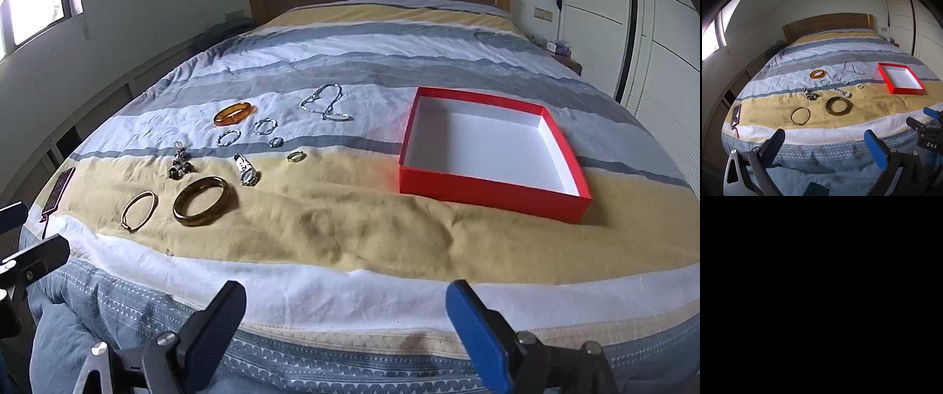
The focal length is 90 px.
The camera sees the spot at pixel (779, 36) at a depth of 57 in.
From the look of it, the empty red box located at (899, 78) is 13 in from the camera.
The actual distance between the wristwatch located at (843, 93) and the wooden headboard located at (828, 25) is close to 70 in.
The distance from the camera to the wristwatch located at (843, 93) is 13 in.
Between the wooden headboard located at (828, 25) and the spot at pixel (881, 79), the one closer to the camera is the spot at pixel (881, 79).
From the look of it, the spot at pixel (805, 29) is 55 in from the camera.
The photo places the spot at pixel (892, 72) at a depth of 15 in.
